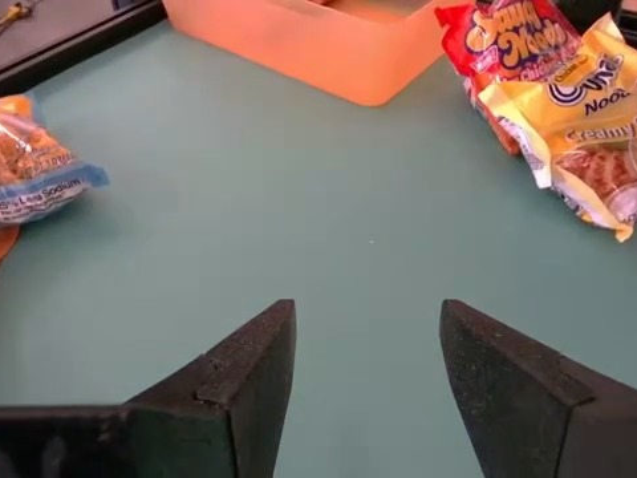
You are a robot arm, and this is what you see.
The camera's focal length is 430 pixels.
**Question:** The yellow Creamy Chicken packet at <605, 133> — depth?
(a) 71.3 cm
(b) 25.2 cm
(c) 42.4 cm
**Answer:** (b)

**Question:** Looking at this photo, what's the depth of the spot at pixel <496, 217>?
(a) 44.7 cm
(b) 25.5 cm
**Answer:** (b)

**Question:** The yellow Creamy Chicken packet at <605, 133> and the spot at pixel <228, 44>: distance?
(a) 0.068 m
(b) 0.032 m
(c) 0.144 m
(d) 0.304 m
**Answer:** (d)

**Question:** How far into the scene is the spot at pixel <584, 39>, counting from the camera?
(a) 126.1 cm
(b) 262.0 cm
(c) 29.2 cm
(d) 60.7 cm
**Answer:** (c)

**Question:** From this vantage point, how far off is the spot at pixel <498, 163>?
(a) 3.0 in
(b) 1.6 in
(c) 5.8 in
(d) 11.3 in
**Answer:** (d)

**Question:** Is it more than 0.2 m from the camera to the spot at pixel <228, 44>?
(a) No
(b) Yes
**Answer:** (b)

